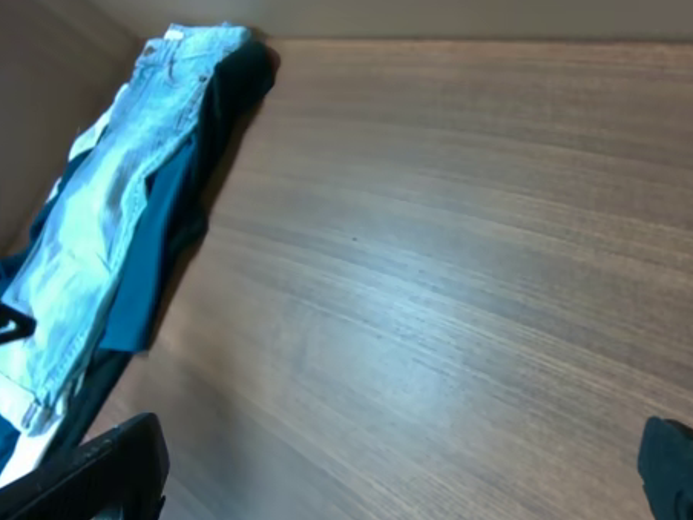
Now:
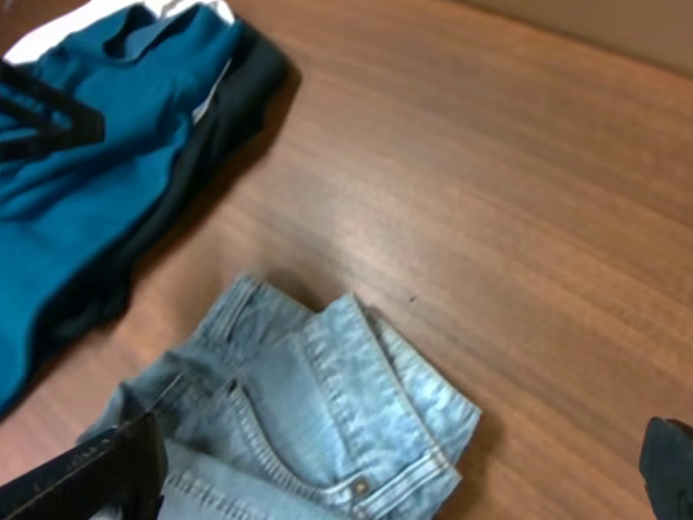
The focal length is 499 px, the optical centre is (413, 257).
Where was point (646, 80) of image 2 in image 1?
[540, 53]
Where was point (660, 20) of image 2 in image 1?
[528, 4]
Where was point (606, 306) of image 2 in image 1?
[533, 226]
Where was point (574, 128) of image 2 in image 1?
[491, 103]
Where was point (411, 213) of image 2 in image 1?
[379, 201]
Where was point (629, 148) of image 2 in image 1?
[534, 105]
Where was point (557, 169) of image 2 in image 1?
[482, 137]
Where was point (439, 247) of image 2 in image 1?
[402, 219]
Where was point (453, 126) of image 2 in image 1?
[401, 128]
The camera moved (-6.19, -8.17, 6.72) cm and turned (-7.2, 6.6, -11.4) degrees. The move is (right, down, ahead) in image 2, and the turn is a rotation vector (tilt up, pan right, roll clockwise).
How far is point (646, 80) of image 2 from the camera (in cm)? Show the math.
Match in image 1: (540, 53)
Lens distortion: small
With the camera's turn undone = (540, 53) rotated by (7.2, -6.6, 11.4) degrees = (531, 8)
Disparity in x = 531 - 646 = -115 px
Pixels from centre = 531 - 413 = 118 px
Depth = (focal length * move right - pixels from centre * move ahead) / disparity = (499 * (-6.19) - 118 * 6.72) / (-115) = (-3088.81 - 792.96) / (-115) = -3881.77 / (-115) = 33.8 cm
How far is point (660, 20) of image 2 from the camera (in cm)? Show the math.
Match in image 1: (528, 4)
Lens distortion: small
With the camera's turn undone = (528, 4) rotated by (7.2, -6.6, 11.4) degrees = (531, -48)
Disparity in x = 531 - 660 = -129 px
Pixels from centre = 531 - 413 = 118 px
Depth = (focal length * move right - pixels from centre * move ahead) / disparity = (499 * (-6.19) - 118 * 6.72) / (-129) = (-3088.81 - 792.96) / (-129) = -3881.77 / (-129) = 30.1 cm
